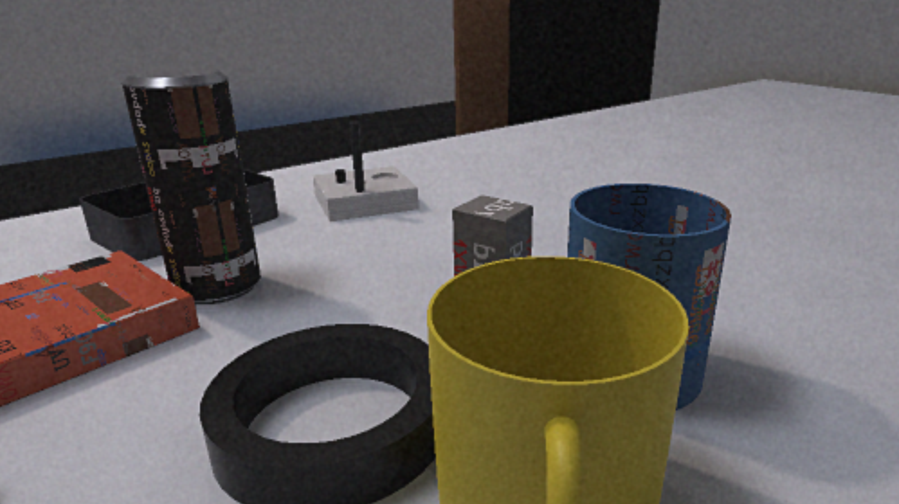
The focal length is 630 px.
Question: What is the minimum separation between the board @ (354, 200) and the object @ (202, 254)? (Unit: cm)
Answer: 10.0

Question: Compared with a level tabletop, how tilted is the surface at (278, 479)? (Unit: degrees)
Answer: 90

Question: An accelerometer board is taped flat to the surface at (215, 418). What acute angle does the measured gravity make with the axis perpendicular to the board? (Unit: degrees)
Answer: 0

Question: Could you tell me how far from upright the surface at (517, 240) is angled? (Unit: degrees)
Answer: 0

